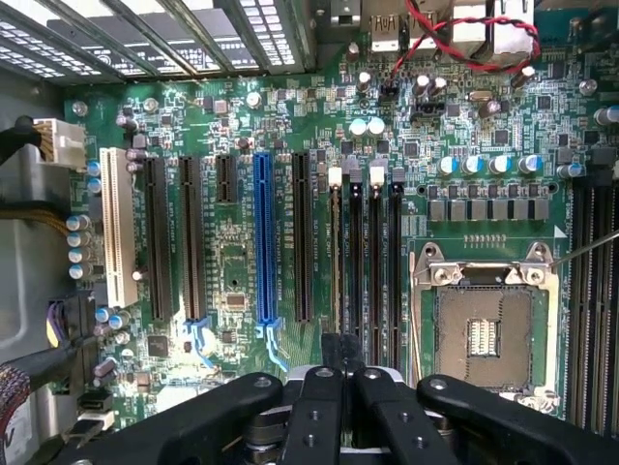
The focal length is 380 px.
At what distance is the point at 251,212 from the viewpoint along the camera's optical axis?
20.8 centimetres

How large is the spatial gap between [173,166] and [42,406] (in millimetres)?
153

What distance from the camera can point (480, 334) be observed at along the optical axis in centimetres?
20.2

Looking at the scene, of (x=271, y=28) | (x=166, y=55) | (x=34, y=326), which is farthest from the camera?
(x=34, y=326)

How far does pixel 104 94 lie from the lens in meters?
0.209

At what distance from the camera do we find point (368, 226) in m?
0.201

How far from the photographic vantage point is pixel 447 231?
0.655ft

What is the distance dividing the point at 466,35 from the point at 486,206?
0.266ft

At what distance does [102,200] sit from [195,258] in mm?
63

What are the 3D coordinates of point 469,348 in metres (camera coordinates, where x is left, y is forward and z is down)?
(-0.086, 0.202, 0.059)

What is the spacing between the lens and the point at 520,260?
19.8 centimetres

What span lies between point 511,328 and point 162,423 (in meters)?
0.182

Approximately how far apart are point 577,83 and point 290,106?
0.478ft

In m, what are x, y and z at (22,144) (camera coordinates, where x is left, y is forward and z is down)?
(0.122, 0.161, -0.039)

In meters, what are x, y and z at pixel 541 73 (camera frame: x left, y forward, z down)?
(-0.117, 0.190, -0.083)

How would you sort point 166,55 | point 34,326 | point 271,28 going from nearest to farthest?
1. point 271,28
2. point 166,55
3. point 34,326

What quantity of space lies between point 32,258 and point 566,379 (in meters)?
0.291

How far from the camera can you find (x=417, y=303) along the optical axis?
0.203 metres

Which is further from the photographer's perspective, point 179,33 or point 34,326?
point 34,326

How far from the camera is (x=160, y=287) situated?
0.206 m

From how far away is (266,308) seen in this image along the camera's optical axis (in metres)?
0.204

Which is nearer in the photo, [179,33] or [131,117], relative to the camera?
[179,33]
